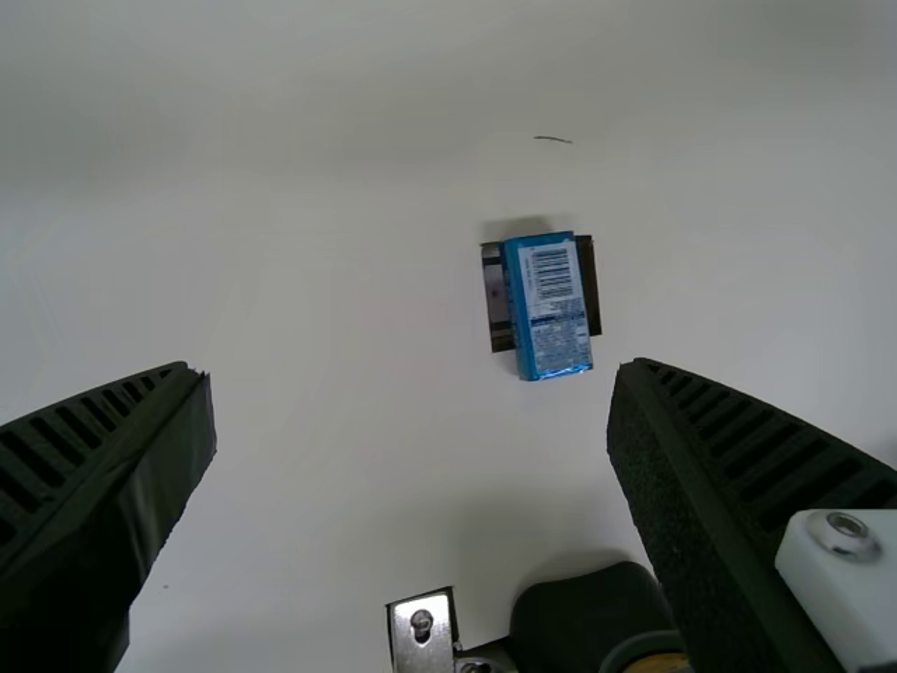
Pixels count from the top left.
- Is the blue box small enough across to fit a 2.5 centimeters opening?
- No.
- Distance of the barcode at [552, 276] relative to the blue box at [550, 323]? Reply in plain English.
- The direct distance between the blue box at [550, 323] and the barcode at [552, 276] works out to 2.5 centimeters.
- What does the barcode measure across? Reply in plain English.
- The true width of the barcode is 2.0 centimeters.
